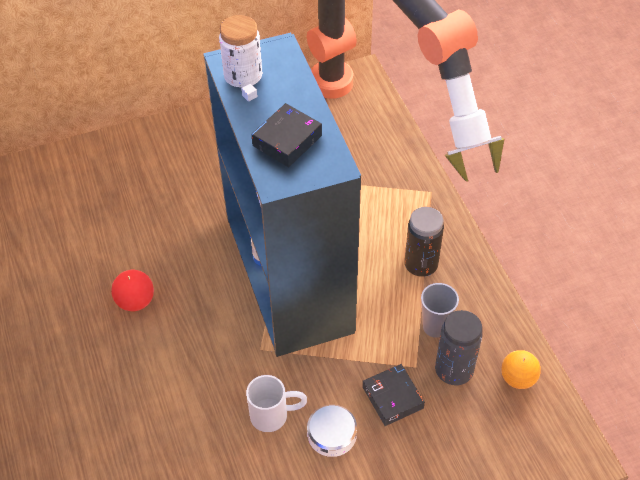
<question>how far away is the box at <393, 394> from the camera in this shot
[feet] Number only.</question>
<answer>5.6</answer>
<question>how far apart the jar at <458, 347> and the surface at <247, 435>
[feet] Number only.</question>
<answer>1.3</answer>
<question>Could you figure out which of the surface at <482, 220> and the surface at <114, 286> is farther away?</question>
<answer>surface at <482, 220></answer>
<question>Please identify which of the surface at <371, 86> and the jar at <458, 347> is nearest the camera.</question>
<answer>jar at <458, 347></answer>
